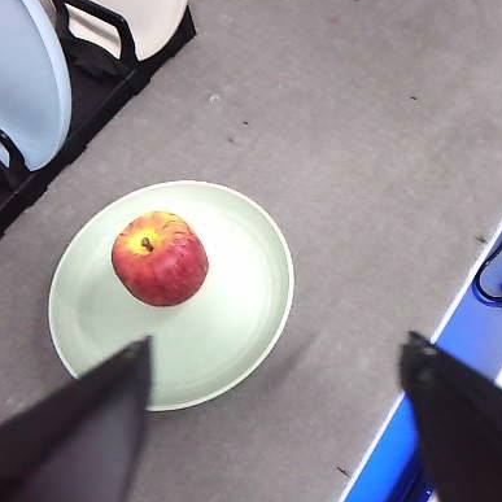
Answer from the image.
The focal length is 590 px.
camera frame: the location of the plate at pixel 212,337 relative to the apple at pixel 160,260, as left/right, up/down, forward/back distances? In m, please. Positive means left and down and forward. Return JSON.

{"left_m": -0.037, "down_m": 0.065, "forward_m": 0.027}

With fingers that open to 0.1 m, is the apple at pixel 160,260 too wide for the gripper to close around it? Return JSON.

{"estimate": false}

